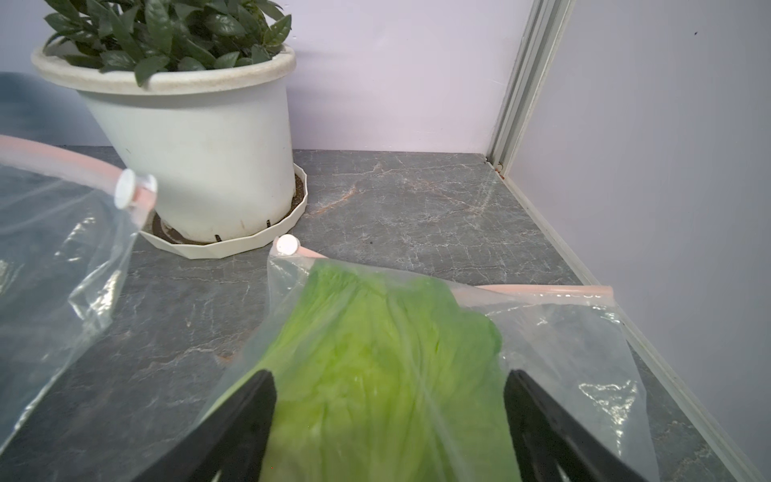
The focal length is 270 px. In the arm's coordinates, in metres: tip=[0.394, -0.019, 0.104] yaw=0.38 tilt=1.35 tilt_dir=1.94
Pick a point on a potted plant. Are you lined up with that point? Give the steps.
Potted plant: pixel (178, 71)
Where the gripper would land, going straight down: (380, 465)
Error right in the picture ≈ -0.138 m
Error up in the picture ≈ 0.152 m
Picture right, in the arm's axes = (cos(yaw), sin(yaw)) = (cos(0.38), sin(0.38)) = (0.929, 0.371)
Picture up, in the arm's axes = (-sin(yaw), cos(yaw)) = (-0.371, 0.929)
Move = error right × picture right + error up × picture up = -0.138 × (0.929, 0.371) + 0.152 × (-0.371, 0.929) = (-0.185, 0.090) m
Goal = tip + move = (0.394, -0.019) + (-0.185, 0.090) = (0.209, 0.071) m
Length of the move = √((-0.185)² + 0.090²) = 0.206 m
Lined up (within 0.02 m)? 0.206 ≥ 0.02, so no
